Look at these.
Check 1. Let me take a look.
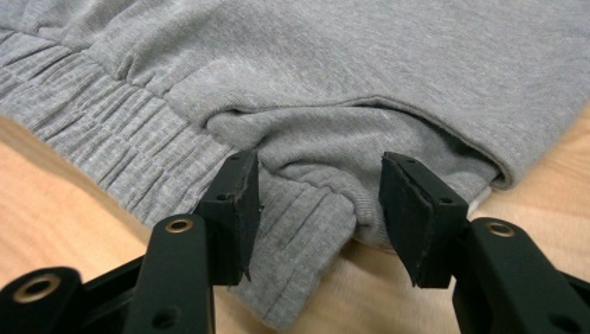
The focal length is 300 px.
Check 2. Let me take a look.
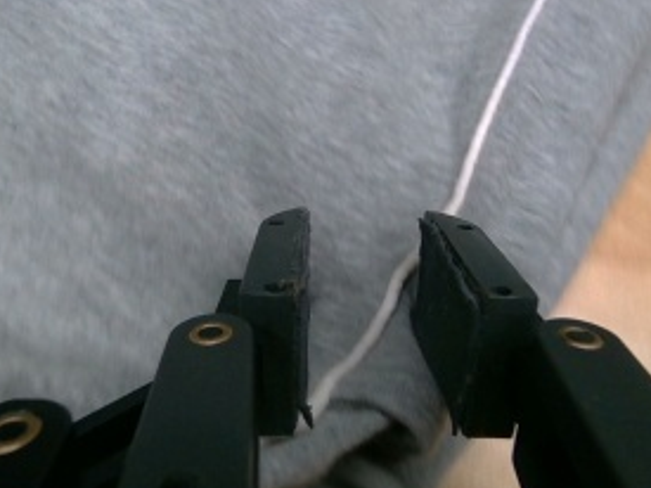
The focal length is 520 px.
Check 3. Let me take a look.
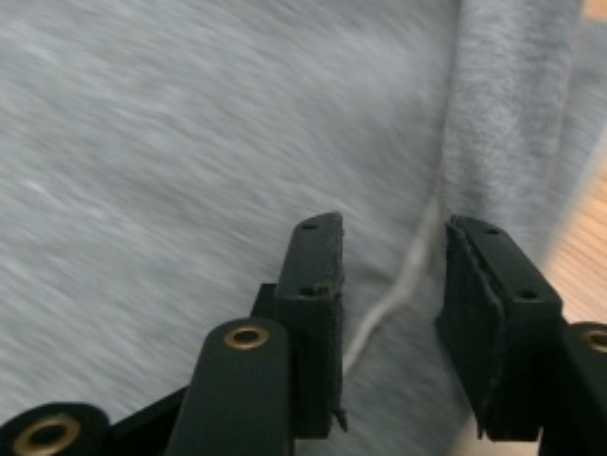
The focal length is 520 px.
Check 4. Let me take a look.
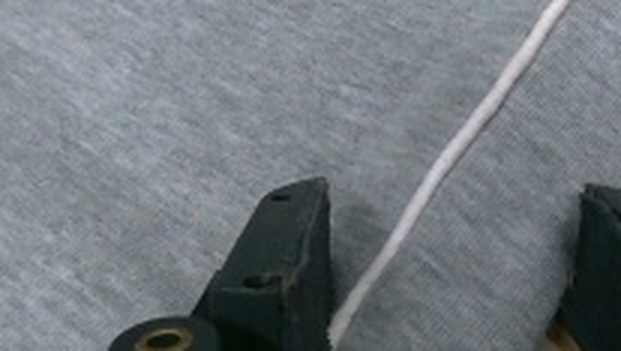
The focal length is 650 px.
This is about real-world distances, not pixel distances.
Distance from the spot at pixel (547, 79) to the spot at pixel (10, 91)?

~0.097 metres.

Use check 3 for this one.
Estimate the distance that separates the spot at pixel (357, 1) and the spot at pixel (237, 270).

~0.083 metres.

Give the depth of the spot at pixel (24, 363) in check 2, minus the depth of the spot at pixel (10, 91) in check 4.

-0.039 metres.

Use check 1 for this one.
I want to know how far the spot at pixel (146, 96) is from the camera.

~0.125 metres.

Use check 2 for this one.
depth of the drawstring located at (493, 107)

~0.124 metres.

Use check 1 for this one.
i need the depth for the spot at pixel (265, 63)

~0.133 metres.

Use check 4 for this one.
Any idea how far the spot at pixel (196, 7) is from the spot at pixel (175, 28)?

~0.006 metres.

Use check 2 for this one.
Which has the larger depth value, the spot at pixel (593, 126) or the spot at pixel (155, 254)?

The spot at pixel (593, 126).

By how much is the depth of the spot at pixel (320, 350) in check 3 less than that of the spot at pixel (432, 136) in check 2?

0.045 metres.

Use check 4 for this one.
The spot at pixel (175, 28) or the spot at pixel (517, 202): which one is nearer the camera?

The spot at pixel (517, 202).

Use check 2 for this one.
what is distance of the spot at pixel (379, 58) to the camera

~0.135 metres.

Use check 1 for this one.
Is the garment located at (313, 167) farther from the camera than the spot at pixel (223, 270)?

Yes.

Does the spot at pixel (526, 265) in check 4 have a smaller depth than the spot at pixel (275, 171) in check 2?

Yes.

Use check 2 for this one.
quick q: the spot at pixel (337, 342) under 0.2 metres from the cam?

Yes.

